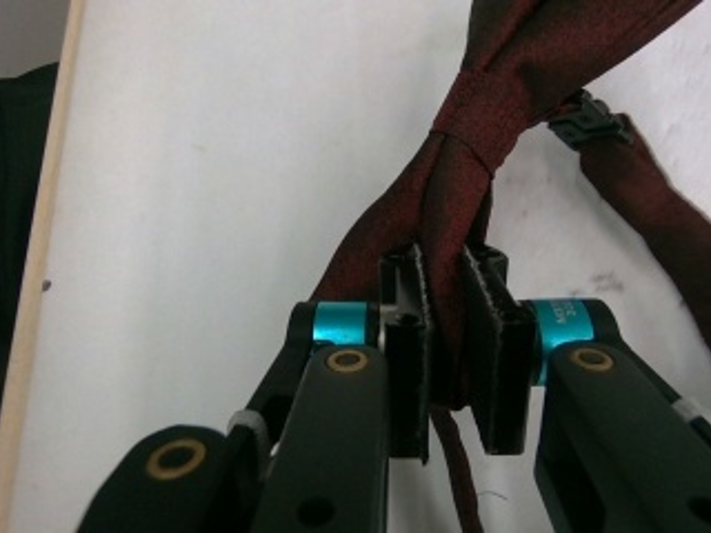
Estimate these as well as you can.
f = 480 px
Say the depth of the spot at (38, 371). 13.9 cm
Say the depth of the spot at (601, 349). 6.8 cm
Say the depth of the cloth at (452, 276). 9.6 cm
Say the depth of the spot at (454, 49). 16.4 cm
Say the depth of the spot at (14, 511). 12.8 cm
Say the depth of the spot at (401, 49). 16.6 cm
